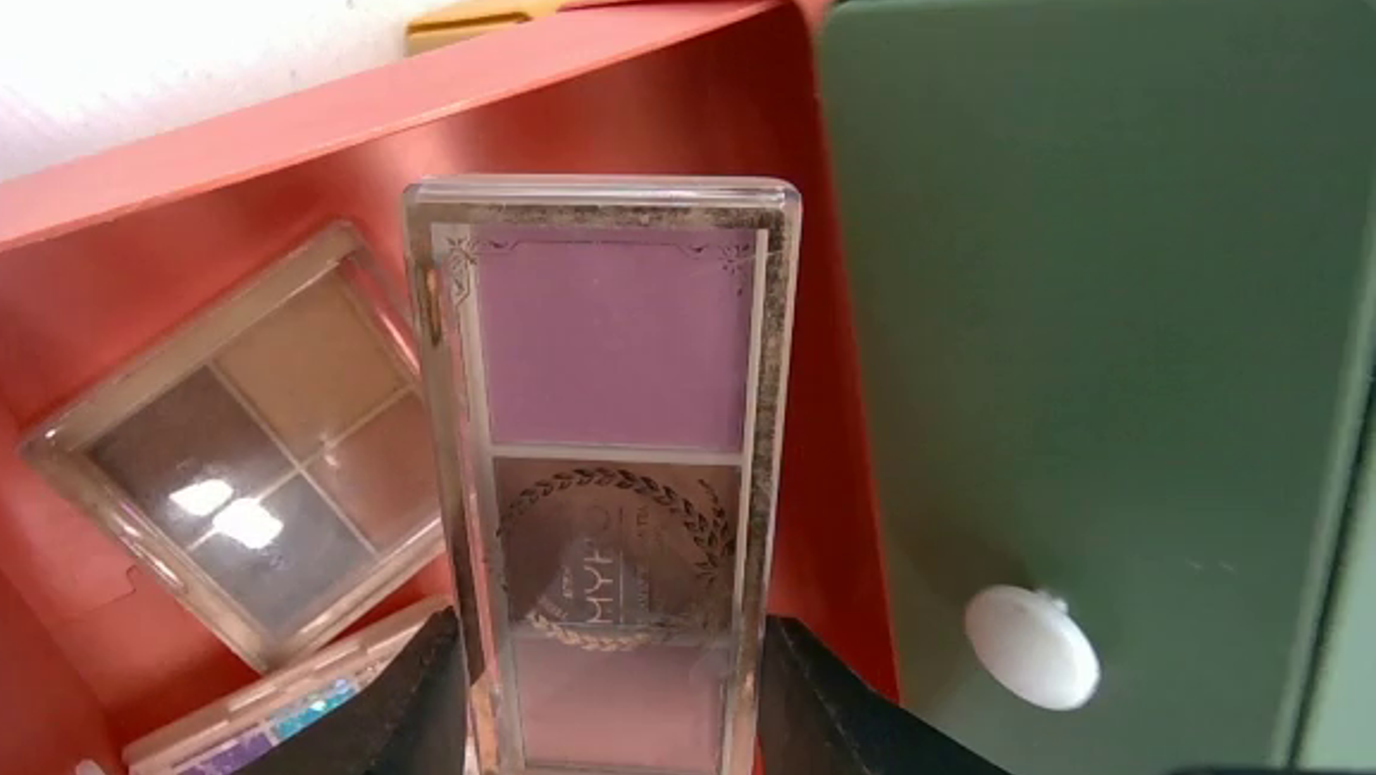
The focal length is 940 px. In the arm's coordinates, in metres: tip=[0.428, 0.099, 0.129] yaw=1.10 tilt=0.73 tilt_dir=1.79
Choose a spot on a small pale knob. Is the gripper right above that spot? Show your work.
Small pale knob: pixel (1033, 647)
Where the gripper would land: (611, 632)
Offset right in the image ≈ 0.047 m
Offset up in the image ≈ 0.003 m
Image right, in the arm's axes = (cos(yaw), sin(yaw)) = (cos(1.10), sin(1.10)) = (0.454, 0.891)
Image up, in the arm's axes = (-sin(yaw), cos(yaw)) = (-0.891, 0.454)
Move = offset right × image right + offset up × image up = 0.047 × (0.454, 0.891) + 0.003 × (-0.891, 0.454) = (0.019, 0.043) m
Target = tip + move = (0.428, 0.099) + (0.019, 0.043) = (0.447, 0.142) m
Distance to move = √(0.019² + 0.043²) = 0.047 m
Lined up (within 0.02 m)? 0.047 ≥ 0.02, so no
